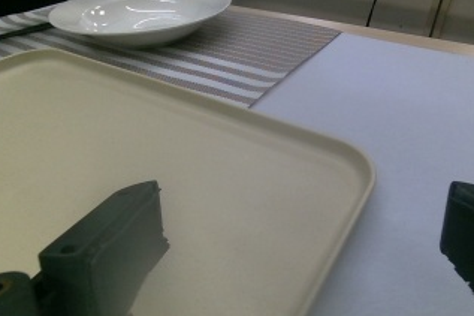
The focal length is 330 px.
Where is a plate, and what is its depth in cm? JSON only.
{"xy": [127, 20], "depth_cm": 42.9}
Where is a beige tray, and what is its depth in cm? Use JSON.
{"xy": [75, 129], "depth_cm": 24.7}
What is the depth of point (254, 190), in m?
0.20
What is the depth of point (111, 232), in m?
0.06
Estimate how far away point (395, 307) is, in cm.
15.2
